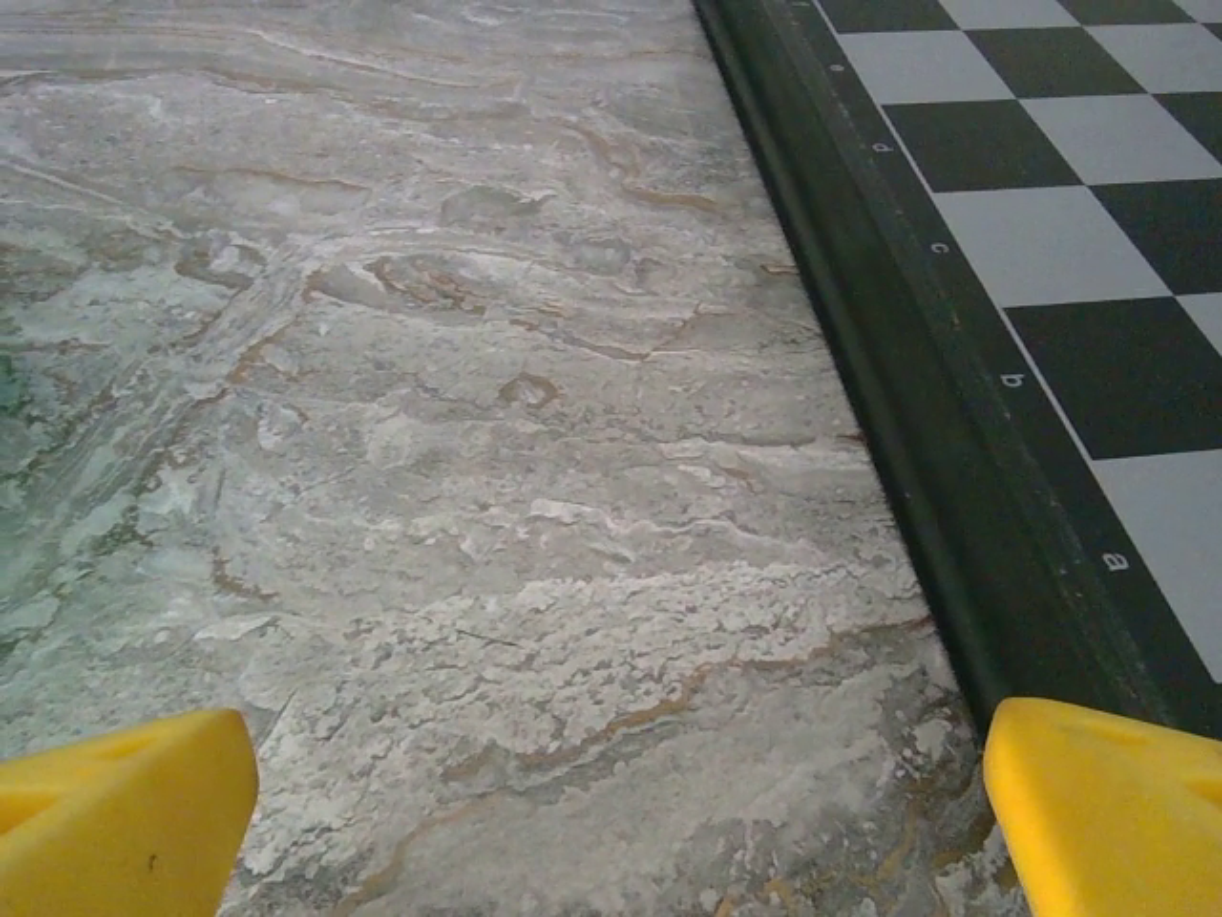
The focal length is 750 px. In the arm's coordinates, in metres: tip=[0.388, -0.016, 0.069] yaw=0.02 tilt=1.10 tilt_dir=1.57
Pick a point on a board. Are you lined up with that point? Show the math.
Board: at (990, 170)
Going straight down, the gripper lands at: (613, 831)
Gap right in the image ≈ 0.096 m
Gap up in the image ≈ 0.142 m
Image right, in the arm's axes = (cos(yaw), sin(yaw)) = (cos(0.02), sin(0.02)) = (1.000, 0.020)
Image up, in the arm's axes = (-sin(yaw), cos(yaw)) = (-0.020, 1.000)
Move = gap right × image right + gap up × image up = 0.096 × (1.000, 0.020) + 0.142 × (-0.020, 1.000) = (0.093, 0.144) m
Goal = tip + move = (0.388, -0.016) + (0.093, 0.144) = (0.481, 0.128) m
Distance to move = √(0.093² + 0.144²) = 0.171 m
Lined up (within 0.02 m)? 0.171 ≥ 0.02, so no
